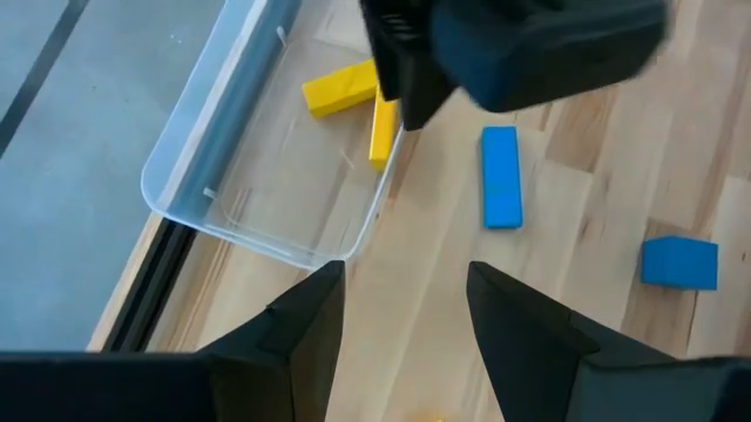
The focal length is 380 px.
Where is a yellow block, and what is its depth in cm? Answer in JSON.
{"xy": [343, 88], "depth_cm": 29.5}
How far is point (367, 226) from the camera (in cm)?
29.1
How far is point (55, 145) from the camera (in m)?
1.31
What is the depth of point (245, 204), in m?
0.30
